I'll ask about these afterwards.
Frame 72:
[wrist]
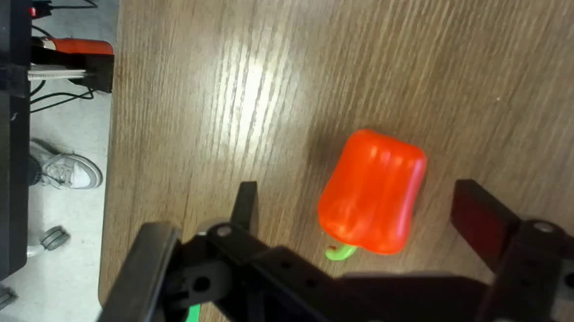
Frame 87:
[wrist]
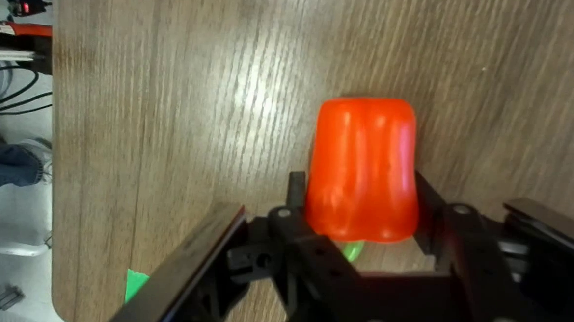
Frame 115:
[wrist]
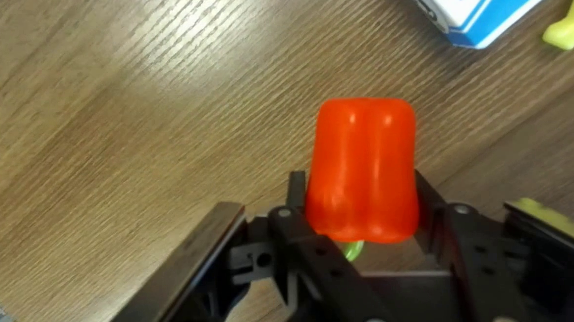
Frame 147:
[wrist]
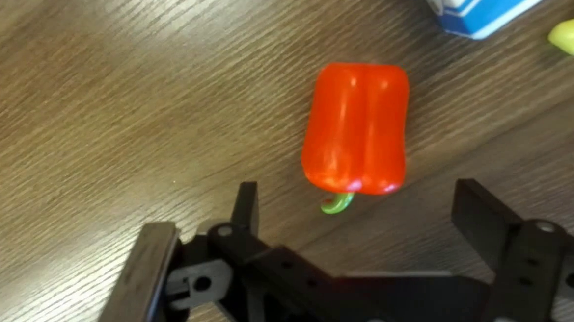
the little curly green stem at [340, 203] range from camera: 21.1 centimetres
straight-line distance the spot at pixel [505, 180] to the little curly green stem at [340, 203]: 9.6 centimetres
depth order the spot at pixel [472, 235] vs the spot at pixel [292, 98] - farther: The spot at pixel [292, 98]
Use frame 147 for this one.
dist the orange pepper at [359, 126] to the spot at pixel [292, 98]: 4.8 centimetres
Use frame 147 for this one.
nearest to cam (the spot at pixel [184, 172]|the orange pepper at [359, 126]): The orange pepper at [359, 126]
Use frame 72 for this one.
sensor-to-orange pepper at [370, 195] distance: 16.6 centimetres
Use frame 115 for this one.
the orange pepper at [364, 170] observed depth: 14.1 centimetres
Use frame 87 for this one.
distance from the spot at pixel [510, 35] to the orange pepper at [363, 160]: 9.0 centimetres
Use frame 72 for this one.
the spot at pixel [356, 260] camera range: 23.4 centimetres
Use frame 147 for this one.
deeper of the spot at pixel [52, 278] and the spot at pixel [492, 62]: The spot at pixel [52, 278]
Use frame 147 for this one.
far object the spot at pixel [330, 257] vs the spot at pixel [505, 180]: The spot at pixel [330, 257]
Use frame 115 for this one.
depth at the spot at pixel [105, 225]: 27.6 centimetres
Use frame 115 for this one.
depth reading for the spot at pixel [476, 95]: 21.7 centimetres
